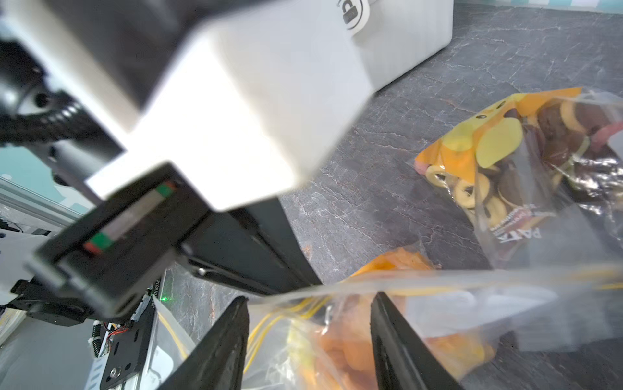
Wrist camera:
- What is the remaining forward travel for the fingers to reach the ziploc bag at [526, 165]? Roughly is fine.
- Approx. 0.08 metres
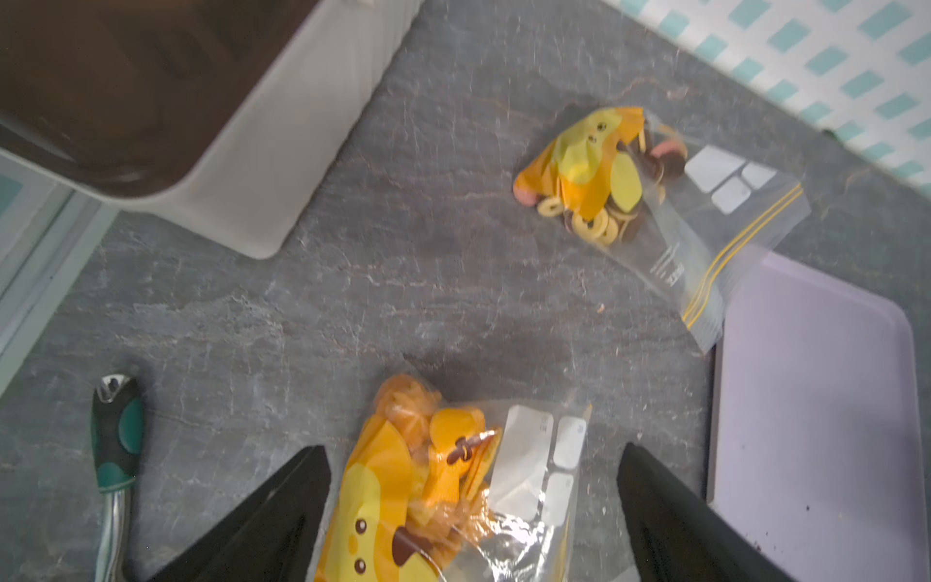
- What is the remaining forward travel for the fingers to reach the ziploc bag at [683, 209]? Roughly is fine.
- Approx. 0.21 metres
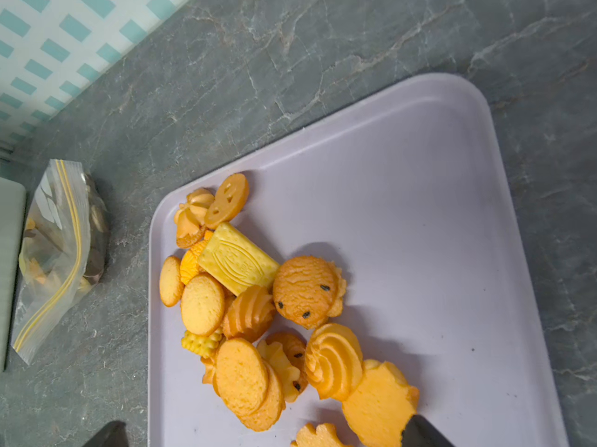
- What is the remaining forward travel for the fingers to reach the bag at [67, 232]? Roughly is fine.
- Approx. 0.22 metres
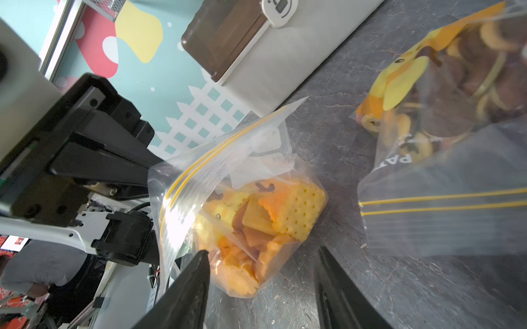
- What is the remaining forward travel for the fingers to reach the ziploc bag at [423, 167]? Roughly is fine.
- Approx. 0.04 metres
